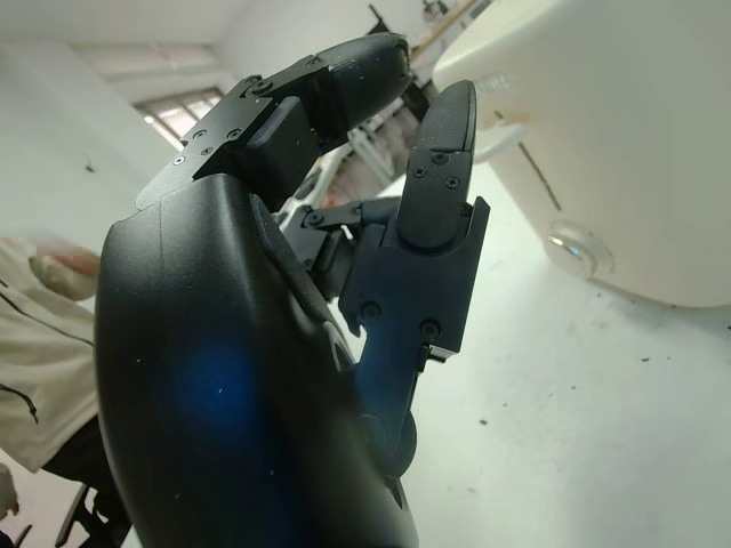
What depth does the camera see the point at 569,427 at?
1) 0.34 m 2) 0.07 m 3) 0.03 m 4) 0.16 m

4

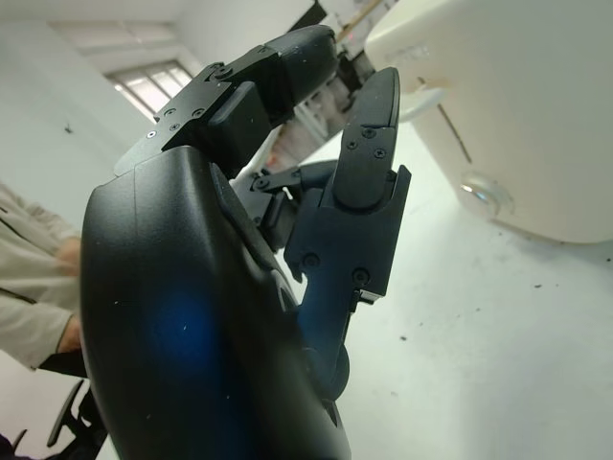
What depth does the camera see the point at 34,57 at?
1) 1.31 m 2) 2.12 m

2

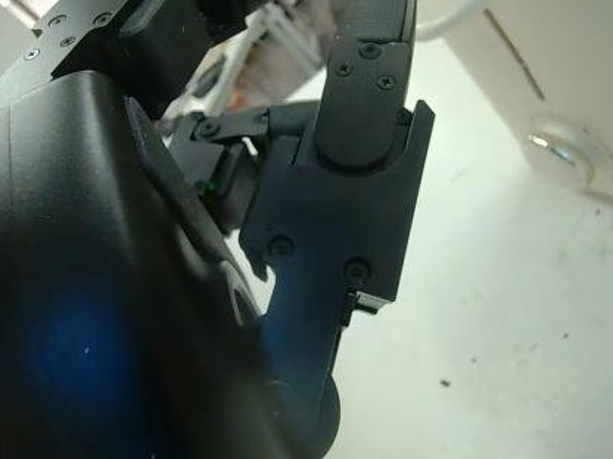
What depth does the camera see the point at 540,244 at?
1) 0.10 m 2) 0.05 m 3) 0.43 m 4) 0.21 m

4

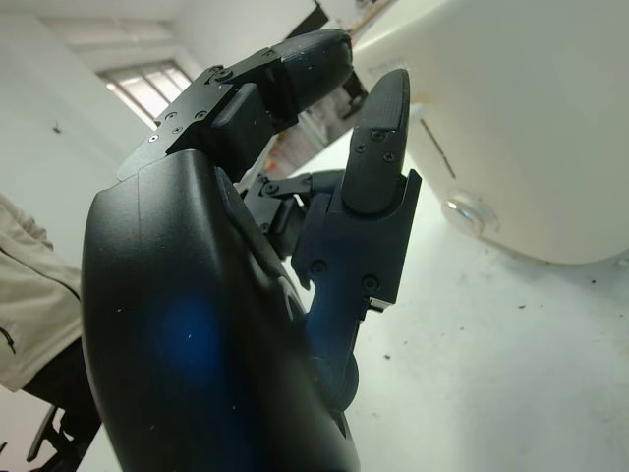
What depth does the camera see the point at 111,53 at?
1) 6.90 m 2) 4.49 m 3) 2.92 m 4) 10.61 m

3

